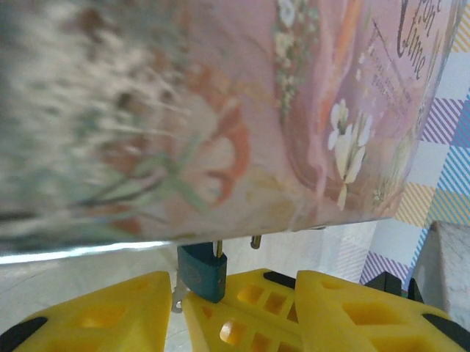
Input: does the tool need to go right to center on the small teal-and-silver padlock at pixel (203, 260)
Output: No
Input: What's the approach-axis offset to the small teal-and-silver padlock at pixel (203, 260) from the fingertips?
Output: 0.9 in
